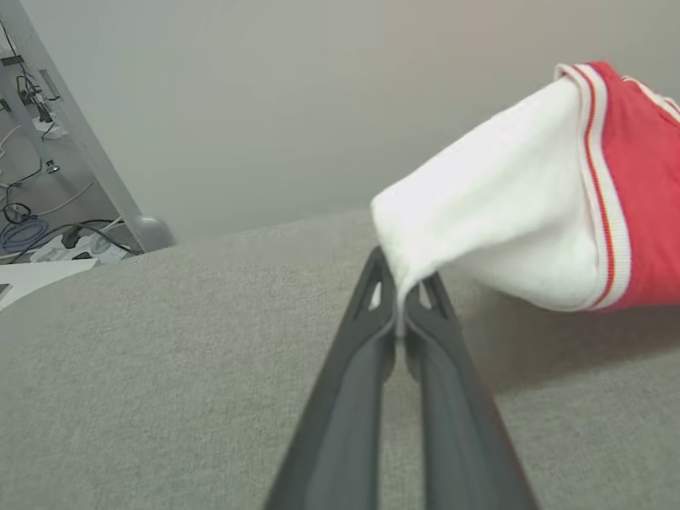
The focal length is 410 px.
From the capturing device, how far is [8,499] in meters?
0.216

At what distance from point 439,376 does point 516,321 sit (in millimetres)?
177

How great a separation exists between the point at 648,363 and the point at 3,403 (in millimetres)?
365

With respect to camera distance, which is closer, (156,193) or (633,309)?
(633,309)

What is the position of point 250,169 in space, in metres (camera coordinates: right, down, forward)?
(-0.120, -0.116, 0.564)

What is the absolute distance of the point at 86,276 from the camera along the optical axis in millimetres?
367

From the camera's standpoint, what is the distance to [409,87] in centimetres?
49.8

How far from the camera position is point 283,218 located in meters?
0.621

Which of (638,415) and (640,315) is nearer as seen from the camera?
(638,415)

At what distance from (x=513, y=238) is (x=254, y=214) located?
20.86 inches

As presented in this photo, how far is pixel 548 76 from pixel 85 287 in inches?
22.00

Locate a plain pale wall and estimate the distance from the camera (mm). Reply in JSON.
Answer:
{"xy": [350, 42], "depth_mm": 458}

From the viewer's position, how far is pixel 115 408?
24.0 centimetres

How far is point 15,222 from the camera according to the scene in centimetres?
112.6

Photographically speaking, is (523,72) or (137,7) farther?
(523,72)

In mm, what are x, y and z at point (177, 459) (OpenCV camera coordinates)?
(-78, 98, 210)

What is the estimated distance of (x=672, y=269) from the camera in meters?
0.148

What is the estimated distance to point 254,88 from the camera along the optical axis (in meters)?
0.489
